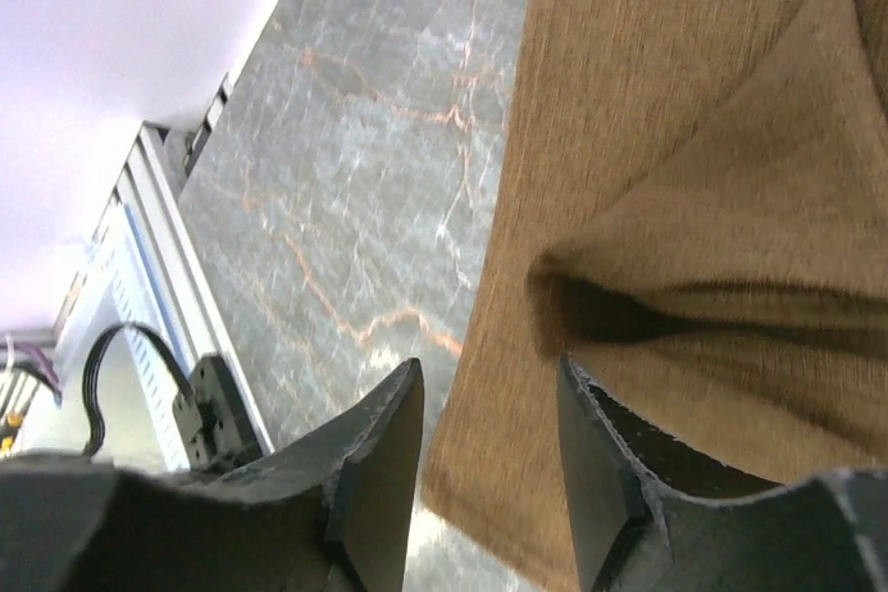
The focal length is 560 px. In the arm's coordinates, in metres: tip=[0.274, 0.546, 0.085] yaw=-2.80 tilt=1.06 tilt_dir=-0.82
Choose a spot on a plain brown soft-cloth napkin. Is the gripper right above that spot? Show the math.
Plain brown soft-cloth napkin: pixel (847, 105)
Spot straight below the gripper: (602, 360)
Error right in the image ≈ 0.081 m
Error up in the image ≈ 0.073 m
Image right, in the arm's axes = (cos(yaw), sin(yaw)) = (cos(-2.80), sin(-2.80)) = (-0.942, -0.335)
Image up, in the arm's axes = (-sin(yaw), cos(yaw)) = (0.335, -0.942)
Move = error right × image right + error up × image up = 0.081 × (-0.942, -0.335) + 0.073 × (0.335, -0.942) = (-0.052, -0.096) m
Goal = tip + move = (0.274, 0.546) + (-0.052, -0.096) = (0.222, 0.450) m
Distance to move = √((-0.052)² + (-0.096)²) = 0.109 m
Lined up (within 0.02 m)? 0.109 ≥ 0.02, so no
